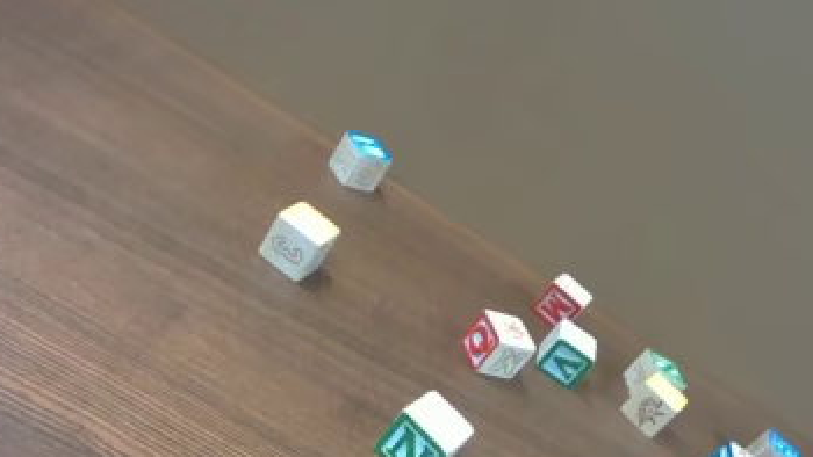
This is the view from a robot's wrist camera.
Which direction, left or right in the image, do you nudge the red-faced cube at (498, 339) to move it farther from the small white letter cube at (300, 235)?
right
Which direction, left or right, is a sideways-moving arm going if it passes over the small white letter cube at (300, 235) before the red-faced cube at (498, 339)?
right
